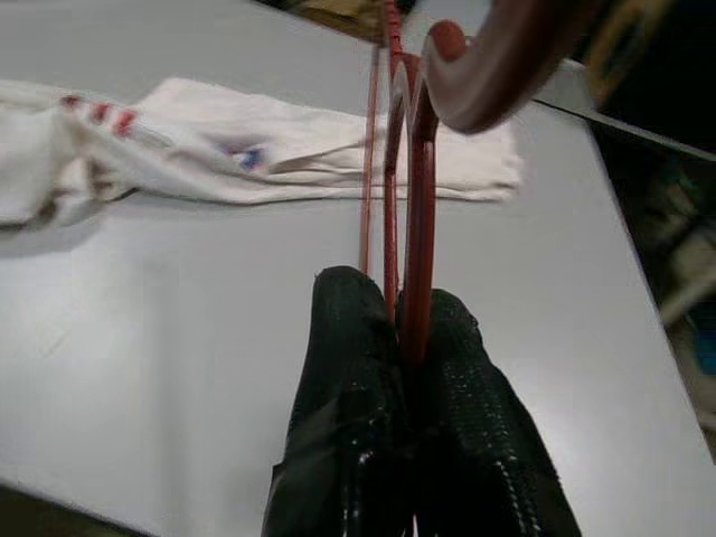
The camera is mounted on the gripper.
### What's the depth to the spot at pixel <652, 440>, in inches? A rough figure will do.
12 in

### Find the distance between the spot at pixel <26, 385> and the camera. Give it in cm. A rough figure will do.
22 cm

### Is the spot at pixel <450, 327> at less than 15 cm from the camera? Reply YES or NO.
YES

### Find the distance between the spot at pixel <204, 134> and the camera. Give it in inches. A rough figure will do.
14 in

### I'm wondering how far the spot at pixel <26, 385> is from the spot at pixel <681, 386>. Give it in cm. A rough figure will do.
43 cm

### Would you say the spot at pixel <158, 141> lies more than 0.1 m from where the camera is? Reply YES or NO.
YES

